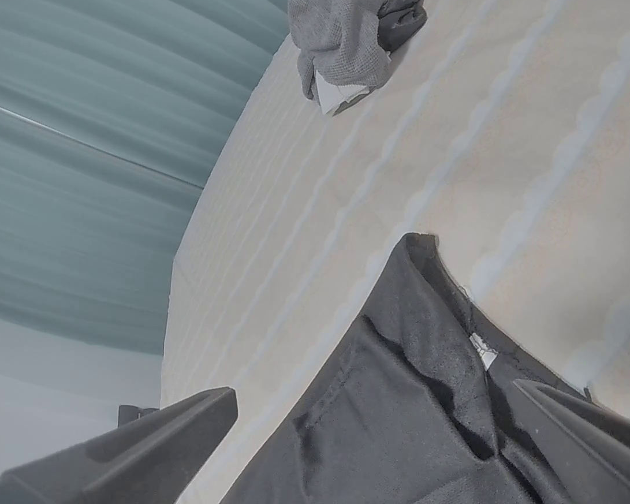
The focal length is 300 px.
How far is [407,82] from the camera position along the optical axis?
27.0 centimetres

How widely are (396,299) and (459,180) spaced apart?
3.72 inches

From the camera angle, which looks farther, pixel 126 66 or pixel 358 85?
pixel 126 66

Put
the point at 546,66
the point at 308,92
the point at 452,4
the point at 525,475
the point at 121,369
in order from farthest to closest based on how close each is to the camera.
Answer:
the point at 121,369
the point at 308,92
the point at 452,4
the point at 546,66
the point at 525,475

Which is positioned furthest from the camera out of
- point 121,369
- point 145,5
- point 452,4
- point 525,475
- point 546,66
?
point 121,369

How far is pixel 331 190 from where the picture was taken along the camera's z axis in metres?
0.330

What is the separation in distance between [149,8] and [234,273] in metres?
1.347

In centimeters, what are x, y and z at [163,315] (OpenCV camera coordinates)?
(-116.6, 48.1, 218.6)

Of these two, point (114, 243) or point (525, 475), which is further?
point (114, 243)

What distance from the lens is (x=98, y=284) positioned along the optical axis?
1850 mm

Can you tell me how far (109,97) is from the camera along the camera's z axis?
47.98 inches

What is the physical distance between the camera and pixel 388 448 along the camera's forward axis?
6.84 inches

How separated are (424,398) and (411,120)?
22.7 centimetres

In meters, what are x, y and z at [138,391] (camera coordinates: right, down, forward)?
(-1.390, 1.068, 2.078)

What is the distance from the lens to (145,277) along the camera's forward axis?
192.4 centimetres

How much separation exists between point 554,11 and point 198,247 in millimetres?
1018

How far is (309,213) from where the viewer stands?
1.183 feet

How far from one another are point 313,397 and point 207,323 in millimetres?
447

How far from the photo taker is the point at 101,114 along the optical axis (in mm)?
1256

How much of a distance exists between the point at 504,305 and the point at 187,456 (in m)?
0.159

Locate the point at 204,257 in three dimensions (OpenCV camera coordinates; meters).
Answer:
(-0.317, 0.017, 0.845)

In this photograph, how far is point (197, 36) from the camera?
115.6 cm

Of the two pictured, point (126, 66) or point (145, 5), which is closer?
point (145, 5)
